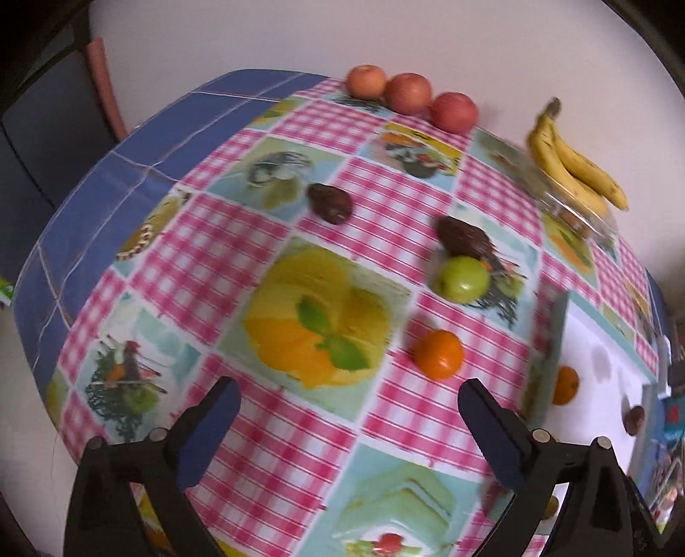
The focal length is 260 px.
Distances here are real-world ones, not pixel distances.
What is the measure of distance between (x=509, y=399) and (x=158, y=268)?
1.092ft

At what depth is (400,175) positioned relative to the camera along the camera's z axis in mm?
262

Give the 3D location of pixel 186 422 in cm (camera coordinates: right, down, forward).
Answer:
(-5.2, 3.9, 6.8)

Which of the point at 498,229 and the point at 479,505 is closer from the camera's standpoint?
the point at 479,505

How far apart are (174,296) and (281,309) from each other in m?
0.10

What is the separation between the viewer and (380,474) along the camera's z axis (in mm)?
153

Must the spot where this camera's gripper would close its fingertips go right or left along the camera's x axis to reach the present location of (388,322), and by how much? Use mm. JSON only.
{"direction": "right", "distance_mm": 31}

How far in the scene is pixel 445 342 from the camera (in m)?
0.17

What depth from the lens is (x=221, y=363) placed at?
0.570 ft

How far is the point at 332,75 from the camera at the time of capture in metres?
0.39

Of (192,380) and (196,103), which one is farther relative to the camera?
(196,103)

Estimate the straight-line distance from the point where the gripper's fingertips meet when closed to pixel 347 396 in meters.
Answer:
0.05

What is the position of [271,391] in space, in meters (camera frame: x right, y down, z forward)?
(-0.053, 0.063, 0.170)

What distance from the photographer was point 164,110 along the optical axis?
0.33 meters

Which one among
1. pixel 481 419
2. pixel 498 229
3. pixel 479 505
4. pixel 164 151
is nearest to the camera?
pixel 481 419

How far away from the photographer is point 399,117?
1.080 ft

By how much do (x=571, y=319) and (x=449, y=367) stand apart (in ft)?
0.62

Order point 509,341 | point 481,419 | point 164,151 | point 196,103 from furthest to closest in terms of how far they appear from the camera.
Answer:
point 196,103 > point 164,151 > point 509,341 > point 481,419

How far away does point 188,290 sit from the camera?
192mm

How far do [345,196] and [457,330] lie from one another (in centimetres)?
14.4

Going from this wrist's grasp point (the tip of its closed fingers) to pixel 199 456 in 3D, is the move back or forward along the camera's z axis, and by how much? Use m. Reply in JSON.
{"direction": "back", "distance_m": 0.066}

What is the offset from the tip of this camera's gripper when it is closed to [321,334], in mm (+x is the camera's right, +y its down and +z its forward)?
(-18, -11, 59)

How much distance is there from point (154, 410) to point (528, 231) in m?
0.41

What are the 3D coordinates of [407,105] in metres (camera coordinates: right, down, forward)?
(0.093, -0.299, 0.312)

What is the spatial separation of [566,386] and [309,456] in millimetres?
213

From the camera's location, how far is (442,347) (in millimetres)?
165

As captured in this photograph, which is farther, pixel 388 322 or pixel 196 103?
pixel 196 103
